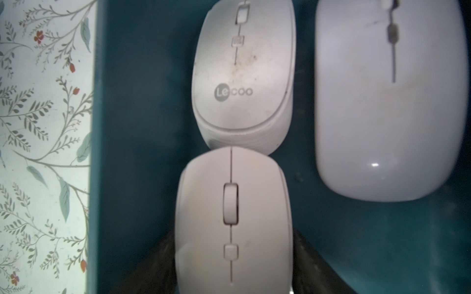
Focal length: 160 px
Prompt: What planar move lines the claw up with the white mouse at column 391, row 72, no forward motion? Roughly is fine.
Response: 0.06 metres to the right and 0.08 metres up

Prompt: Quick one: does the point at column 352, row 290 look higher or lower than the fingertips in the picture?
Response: Lower

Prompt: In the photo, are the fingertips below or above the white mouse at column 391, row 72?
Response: Below

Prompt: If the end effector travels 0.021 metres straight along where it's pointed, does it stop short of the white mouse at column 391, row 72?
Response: No

